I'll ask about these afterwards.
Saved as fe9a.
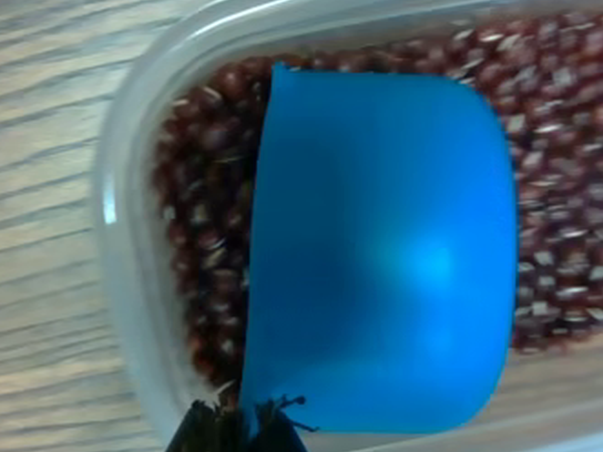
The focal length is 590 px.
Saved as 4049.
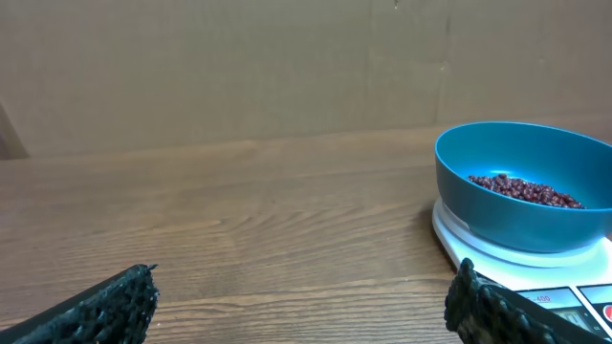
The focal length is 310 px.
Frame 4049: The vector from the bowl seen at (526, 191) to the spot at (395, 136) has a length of 28 cm.
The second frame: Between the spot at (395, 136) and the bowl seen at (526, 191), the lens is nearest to the bowl seen at (526, 191).
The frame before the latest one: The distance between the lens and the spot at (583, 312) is 17 cm.
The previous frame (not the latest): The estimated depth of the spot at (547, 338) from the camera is 17 cm.
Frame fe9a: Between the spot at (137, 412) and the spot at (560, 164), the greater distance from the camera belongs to the spot at (137, 412).
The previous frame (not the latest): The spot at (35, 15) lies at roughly 17 cm from the camera.
